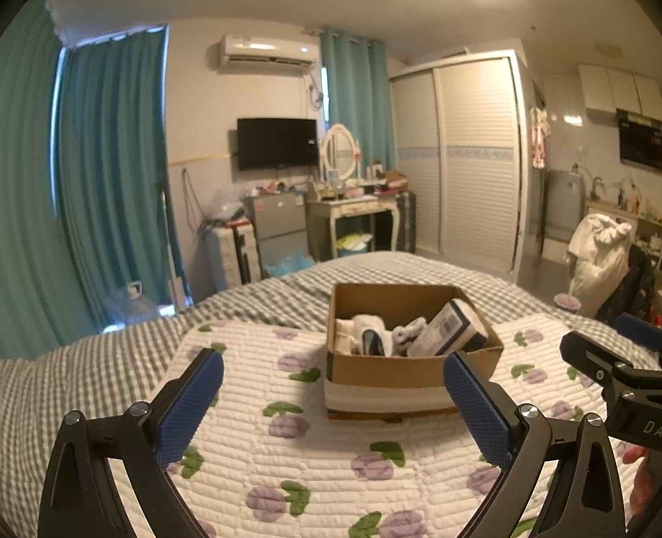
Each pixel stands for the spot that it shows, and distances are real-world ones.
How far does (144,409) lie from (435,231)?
111.01 inches

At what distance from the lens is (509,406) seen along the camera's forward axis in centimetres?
6.5

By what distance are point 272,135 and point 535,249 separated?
2856 mm

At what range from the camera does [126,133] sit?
1399 millimetres

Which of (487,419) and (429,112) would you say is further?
(429,112)

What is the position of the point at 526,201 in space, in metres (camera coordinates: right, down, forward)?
(1.576, -0.552, 1.740)

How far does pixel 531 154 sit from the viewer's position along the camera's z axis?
5.628 feet

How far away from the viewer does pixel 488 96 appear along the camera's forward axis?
166.9 cm

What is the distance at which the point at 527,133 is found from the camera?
1.575m

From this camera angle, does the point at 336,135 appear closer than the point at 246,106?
No

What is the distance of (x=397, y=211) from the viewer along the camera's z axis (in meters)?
2.446

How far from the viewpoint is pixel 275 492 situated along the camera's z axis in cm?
21.1

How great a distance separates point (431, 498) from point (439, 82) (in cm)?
287.2

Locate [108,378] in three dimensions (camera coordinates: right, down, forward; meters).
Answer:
(-0.368, 0.178, 0.311)

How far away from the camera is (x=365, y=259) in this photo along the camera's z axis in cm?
81.9

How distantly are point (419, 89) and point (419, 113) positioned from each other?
0.263 meters

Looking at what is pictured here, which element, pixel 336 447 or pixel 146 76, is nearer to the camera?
pixel 336 447
